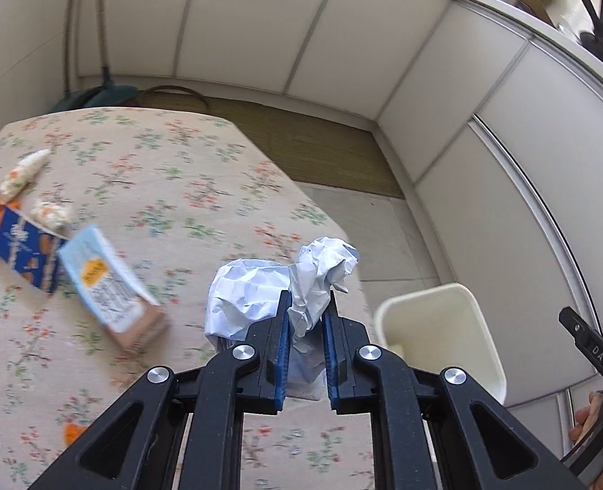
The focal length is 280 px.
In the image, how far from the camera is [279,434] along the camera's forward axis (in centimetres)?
20.4

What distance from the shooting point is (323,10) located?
0.623 metres

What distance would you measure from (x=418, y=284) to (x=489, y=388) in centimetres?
42.9

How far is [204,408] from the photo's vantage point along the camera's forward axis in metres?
0.052

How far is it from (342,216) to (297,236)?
1.511 ft

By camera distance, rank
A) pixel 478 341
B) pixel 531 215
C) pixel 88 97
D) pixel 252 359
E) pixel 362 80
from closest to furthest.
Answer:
pixel 252 359 < pixel 478 341 < pixel 531 215 < pixel 88 97 < pixel 362 80

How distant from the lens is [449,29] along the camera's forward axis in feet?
2.008

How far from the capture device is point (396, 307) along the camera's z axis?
331 mm

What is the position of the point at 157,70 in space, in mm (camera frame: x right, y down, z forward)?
(-487, -572, 691)

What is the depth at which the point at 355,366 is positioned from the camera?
0.072 meters

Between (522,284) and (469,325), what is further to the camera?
(522,284)

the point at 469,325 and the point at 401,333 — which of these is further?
the point at 401,333

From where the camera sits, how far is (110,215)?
9.76 inches

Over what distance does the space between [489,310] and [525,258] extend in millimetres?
161

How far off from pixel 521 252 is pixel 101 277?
73.3 centimetres

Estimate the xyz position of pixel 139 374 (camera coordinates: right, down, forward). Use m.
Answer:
(-0.139, 0.113, 0.189)

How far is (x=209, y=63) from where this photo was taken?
72.6cm

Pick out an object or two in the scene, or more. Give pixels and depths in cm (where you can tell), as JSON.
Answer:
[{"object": "worktop", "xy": [165, 172], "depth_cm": 30.4}, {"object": "light blue carton", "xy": [106, 284], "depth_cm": 18.9}, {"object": "orange scrap", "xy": [73, 434]}]
